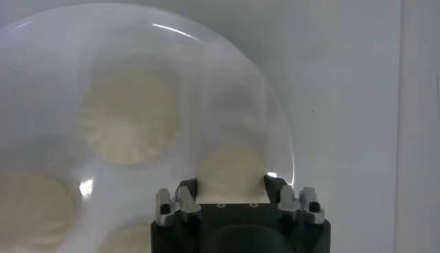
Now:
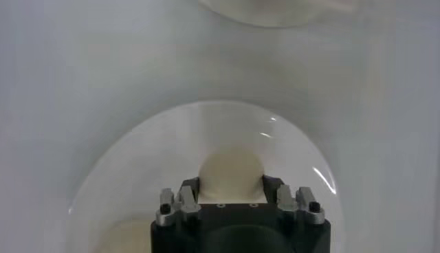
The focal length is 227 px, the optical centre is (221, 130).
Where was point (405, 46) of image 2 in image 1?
out of view
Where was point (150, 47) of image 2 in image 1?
out of view
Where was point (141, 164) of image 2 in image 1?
[11, 95]
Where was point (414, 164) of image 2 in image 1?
[374, 93]
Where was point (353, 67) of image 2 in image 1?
out of view
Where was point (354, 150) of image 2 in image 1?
[304, 78]
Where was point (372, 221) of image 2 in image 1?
[330, 159]
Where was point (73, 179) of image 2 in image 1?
out of view
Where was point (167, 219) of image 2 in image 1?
on the gripper
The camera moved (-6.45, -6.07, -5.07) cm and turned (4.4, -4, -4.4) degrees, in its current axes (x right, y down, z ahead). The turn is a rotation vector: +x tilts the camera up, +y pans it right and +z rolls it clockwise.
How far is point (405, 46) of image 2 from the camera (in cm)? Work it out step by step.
In image 1: out of view, so can't triangulate
Depth by eye: about 32.9 cm
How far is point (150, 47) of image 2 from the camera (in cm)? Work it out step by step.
In image 1: out of view, so can't triangulate
Depth by eye: about 25.2 cm
